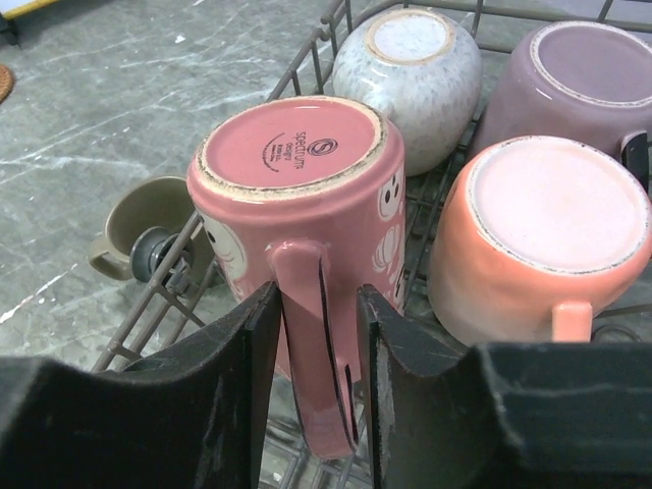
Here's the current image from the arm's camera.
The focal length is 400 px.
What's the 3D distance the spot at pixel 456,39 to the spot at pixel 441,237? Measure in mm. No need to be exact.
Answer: 121 mm.
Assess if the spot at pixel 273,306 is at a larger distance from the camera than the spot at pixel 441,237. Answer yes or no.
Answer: No.
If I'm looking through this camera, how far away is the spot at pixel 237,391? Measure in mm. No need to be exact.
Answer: 91 mm.
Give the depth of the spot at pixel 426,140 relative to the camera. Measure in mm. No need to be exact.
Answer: 247 mm.
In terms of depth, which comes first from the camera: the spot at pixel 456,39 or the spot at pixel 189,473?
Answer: The spot at pixel 189,473.
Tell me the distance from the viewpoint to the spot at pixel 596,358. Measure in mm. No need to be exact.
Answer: 37 mm.
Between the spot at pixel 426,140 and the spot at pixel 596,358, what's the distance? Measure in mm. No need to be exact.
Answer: 224 mm.
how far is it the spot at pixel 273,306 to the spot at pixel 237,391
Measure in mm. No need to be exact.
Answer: 44 mm.
